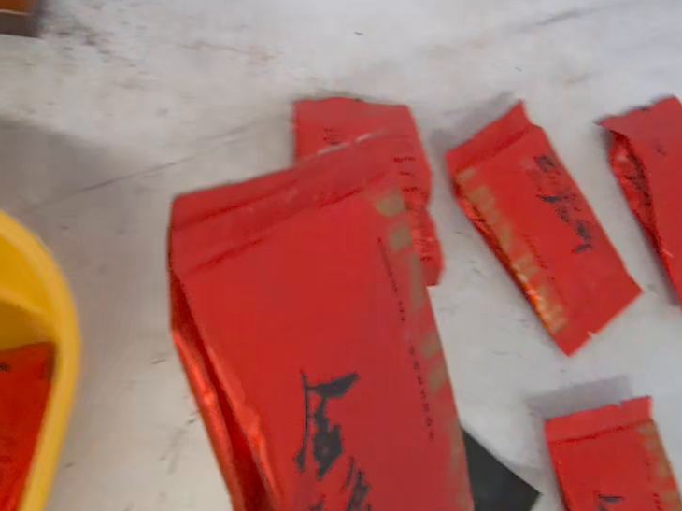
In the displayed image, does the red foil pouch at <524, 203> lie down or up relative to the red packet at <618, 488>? up
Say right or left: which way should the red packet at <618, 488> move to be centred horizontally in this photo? left
